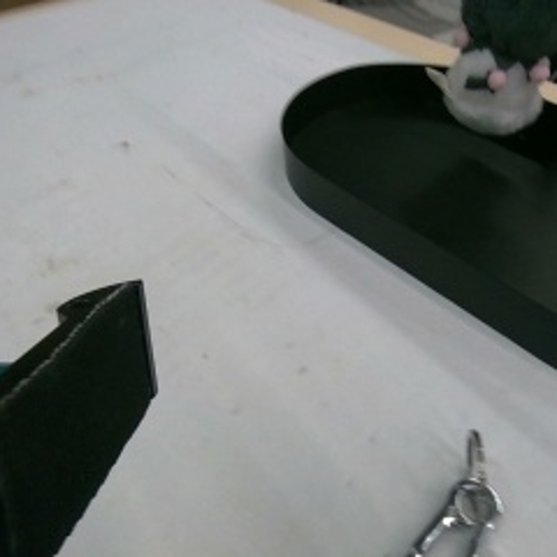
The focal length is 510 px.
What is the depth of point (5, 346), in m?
0.230
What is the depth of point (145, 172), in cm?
32.4
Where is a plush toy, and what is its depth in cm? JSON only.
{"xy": [511, 31], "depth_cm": 25.4}
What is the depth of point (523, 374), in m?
0.217
